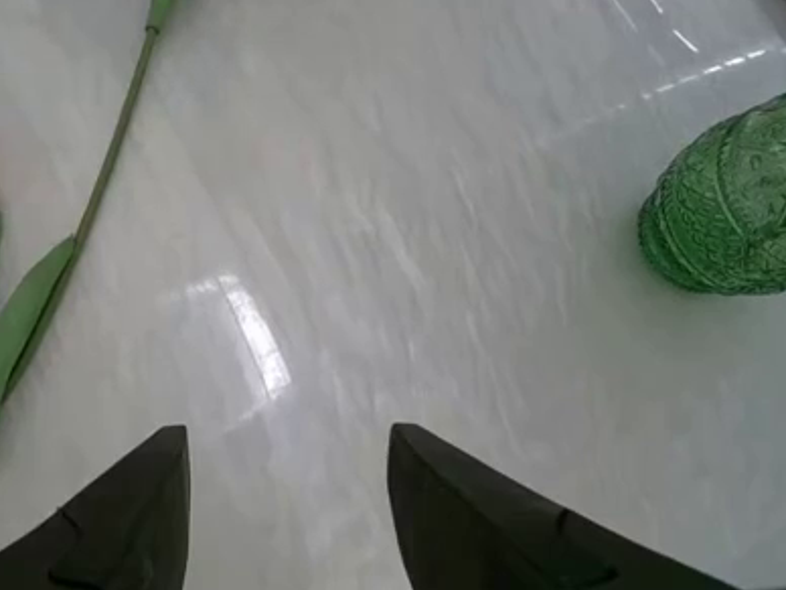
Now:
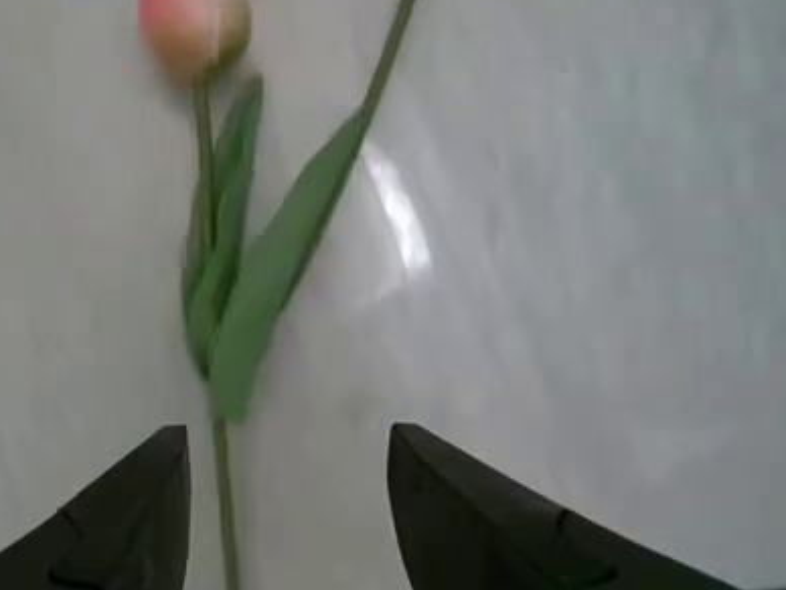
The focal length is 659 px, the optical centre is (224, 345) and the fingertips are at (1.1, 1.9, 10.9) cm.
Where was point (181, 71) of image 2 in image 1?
out of view
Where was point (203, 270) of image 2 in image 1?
out of view
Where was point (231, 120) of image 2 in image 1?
out of view
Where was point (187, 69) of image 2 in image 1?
out of view
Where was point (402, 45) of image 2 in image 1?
[109, 187]
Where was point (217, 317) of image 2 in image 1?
out of view
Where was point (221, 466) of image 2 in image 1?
out of view
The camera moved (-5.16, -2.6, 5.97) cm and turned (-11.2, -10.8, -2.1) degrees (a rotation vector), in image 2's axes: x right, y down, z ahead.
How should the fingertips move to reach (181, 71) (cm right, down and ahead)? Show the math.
Match in image 1: out of view, so can't triangulate
Depth ≈ 19.7 cm
Right of the camera = (x - centre x) · depth / focal length = (181 - 224) · 19.7 / 659 = -1.3 cm
Down from the camera = (y - centre y) · depth / focal length = (71 - 345) · 19.7 / 659 = -8.2 cm
From the fingertips = (right, down, depth) - fingertips = (-1.3, -8.2, 19.7) - (1.1, 1.9, 10.9) = (-2.4, -10.1, 8.8) cm
Between the fingers? no
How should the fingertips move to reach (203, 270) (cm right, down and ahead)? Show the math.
Match in image 1: out of view, so can't triangulate
Depth ≈ 20.1 cm
Right of the camera = (x - centre x) · depth / focal length = (203 - 224) · 20.1 / 659 = -0.6 cm
Down from the camera = (y - centre y) · depth / focal length = (270 - 345) · 20.1 / 659 = -2.3 cm
From the fingertips = (right, down, depth) - fingertips = (-0.6, -2.3, 20.1) - (1.1, 1.9, 10.9) = (-1.7, -4.2, 9.2) cm
Between the fingers? no
